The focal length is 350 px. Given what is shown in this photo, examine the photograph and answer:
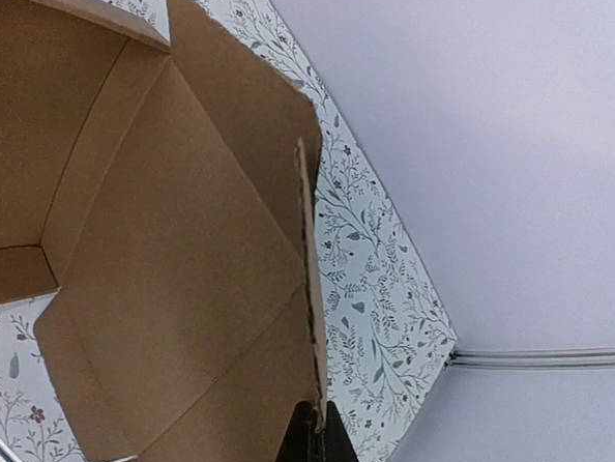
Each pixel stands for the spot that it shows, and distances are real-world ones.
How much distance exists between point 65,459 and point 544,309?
2.571ft

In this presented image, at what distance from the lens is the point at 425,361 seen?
658 millimetres

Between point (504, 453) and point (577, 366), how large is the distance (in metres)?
0.233

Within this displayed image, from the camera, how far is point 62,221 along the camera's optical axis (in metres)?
0.266

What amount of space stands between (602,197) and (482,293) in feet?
1.023

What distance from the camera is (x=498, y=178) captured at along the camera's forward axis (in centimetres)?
50.7

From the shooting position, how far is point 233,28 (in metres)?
0.513

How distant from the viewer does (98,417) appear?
0.822 feet

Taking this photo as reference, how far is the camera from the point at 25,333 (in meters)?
0.279

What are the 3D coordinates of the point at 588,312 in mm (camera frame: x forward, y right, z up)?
(497, 518, -149)

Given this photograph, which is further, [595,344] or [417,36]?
[595,344]

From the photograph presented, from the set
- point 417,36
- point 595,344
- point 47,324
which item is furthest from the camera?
point 595,344

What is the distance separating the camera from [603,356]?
0.490m

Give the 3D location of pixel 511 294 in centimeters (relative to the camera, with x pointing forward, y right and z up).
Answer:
(59.6, 39.4, -12.2)

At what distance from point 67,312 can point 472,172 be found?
0.590m

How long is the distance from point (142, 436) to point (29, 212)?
216mm

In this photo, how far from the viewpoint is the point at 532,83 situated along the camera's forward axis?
395 millimetres

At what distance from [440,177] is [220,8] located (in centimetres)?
47.7

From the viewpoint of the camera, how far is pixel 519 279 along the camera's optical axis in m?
0.570

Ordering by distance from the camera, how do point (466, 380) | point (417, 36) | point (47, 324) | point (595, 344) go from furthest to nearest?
1. point (466, 380)
2. point (595, 344)
3. point (417, 36)
4. point (47, 324)

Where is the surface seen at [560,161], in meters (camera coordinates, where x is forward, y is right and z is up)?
(0.424, 0.374, 0.104)

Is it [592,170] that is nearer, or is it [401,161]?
[592,170]
